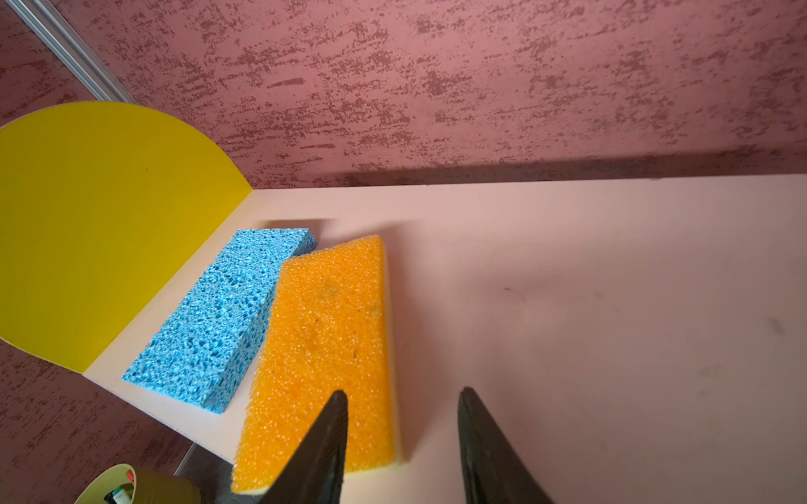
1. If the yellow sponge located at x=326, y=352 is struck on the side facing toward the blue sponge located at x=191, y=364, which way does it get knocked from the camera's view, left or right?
right
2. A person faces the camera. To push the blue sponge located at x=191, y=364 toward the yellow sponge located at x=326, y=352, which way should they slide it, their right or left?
left
